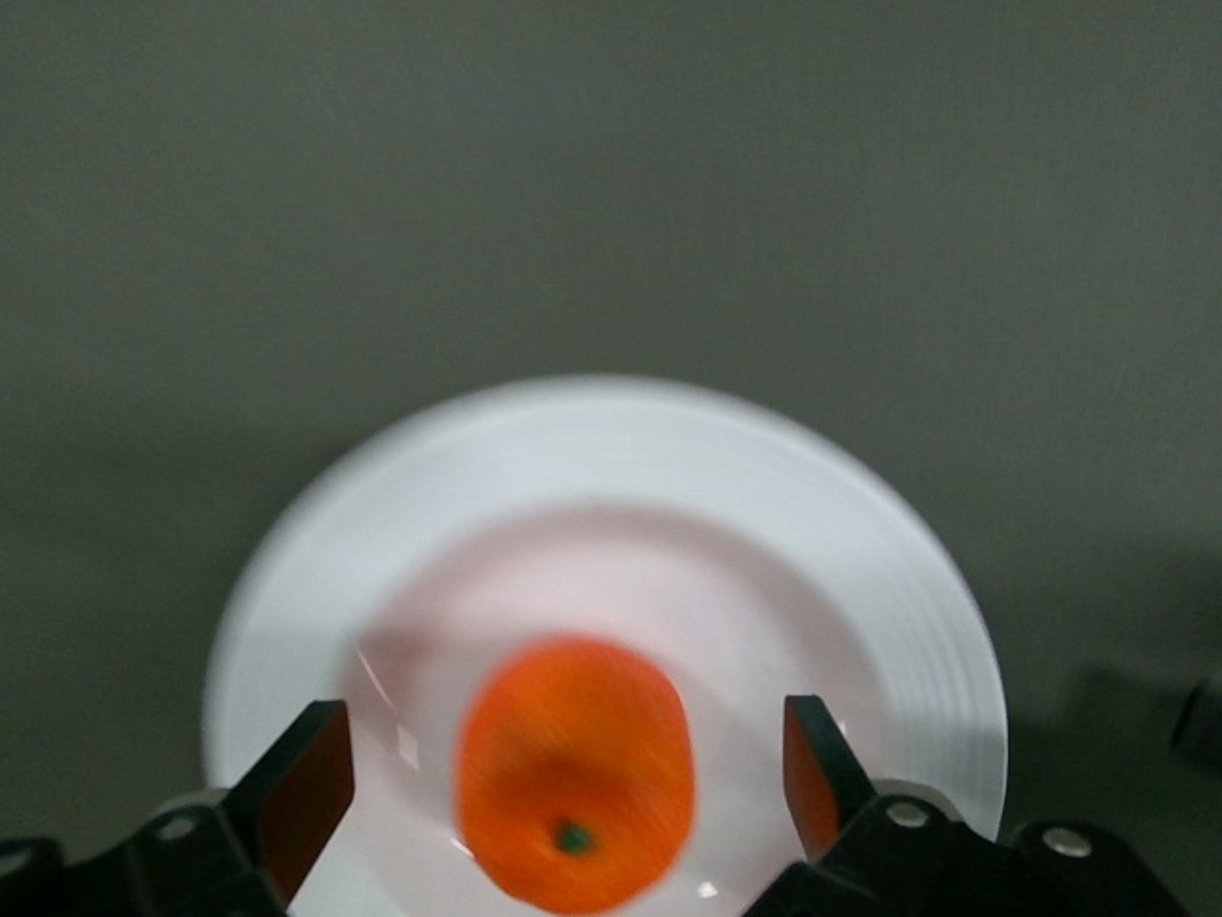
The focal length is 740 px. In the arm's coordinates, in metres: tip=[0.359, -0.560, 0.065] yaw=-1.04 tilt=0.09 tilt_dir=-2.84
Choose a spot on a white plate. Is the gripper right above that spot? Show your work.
White plate: pixel (663, 516)
Spot straight below the gripper: (581, 674)
Error right in the picture ≈ 0.023 m
Error up in the picture ≈ 0.040 m
Picture right, in the arm's axes = (cos(yaw), sin(yaw)) = (cos(-1.04), sin(-1.04)) = (0.506, -0.862)
Picture up, in the arm's axes = (-sin(yaw), cos(yaw)) = (0.862, 0.506)
Move = error right × picture right + error up × picture up = 0.023 × (0.506, -0.862) + 0.040 × (0.862, 0.506) = (0.046, 0.000) m
New position = tip + move = (0.359, -0.560) + (0.046, 0.000) = (0.405, -0.560) m
Distance to move = √(0.046² + 0.000²) = 0.046 m
Lined up (within 0.02 m)? 0.046 ≥ 0.02, so no
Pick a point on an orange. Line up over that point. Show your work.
Orange: pixel (575, 784)
Spot straight below the gripper: (581, 674)
Error right in the picture ≈ 0.000 m
Error up in the picture ≈ -0.021 m
Picture right, in the arm's axes = (cos(yaw), sin(yaw)) = (cos(-1.04), sin(-1.04)) = (0.506, -0.862)
Picture up, in the arm's axes = (-sin(yaw), cos(yaw)) = (0.862, 0.506)
Move = error right × picture right + error up × picture up = 0.000 × (0.506, -0.862) + (-0.021) × (0.862, 0.506) = (-0.018, -0.011) m
New position = tip + move = (0.359, -0.560) + (-0.018, -0.011) = (0.341, -0.571) m
Distance to move = √((-0.018)² + (-0.011)²) = 0.021 m
Lined up to begin with (within 0.02 m)? 0.021 ≥ 0.02, so no
